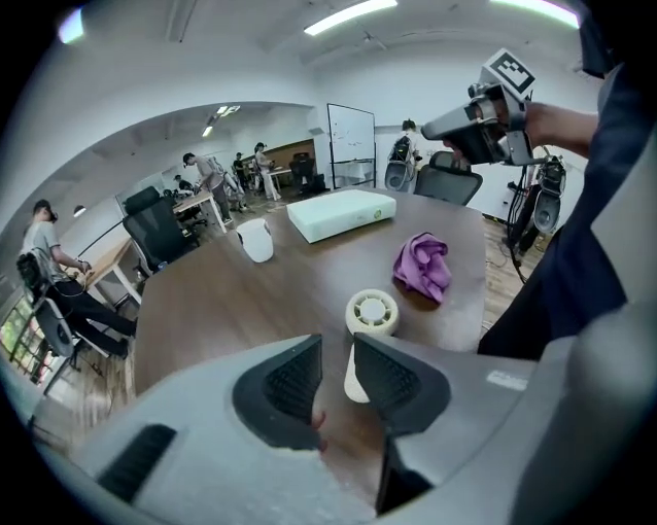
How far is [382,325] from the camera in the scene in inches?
7.10

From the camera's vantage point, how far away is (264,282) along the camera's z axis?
0.324 m

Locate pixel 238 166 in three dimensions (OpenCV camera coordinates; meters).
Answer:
(-2.923, -3.077, 4.124)

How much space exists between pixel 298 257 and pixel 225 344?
24.2cm

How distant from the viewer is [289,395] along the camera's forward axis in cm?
6.8

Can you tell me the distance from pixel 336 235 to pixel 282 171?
3.790m

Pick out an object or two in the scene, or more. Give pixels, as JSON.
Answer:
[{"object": "handle", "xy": [354, 381]}]

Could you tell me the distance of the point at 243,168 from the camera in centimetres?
422.6

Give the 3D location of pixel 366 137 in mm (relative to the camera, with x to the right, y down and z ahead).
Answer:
(665, -2270, 2298)

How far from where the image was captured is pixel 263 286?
31.4cm

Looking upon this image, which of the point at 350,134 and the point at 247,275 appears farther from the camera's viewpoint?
the point at 350,134

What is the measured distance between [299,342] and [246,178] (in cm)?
589.4

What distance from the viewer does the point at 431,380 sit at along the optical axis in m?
0.049

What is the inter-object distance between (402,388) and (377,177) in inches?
143.40

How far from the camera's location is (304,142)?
10.785 ft

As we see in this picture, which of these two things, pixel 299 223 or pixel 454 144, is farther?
pixel 299 223

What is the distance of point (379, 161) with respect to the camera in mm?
2752

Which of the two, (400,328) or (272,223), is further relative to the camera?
(272,223)
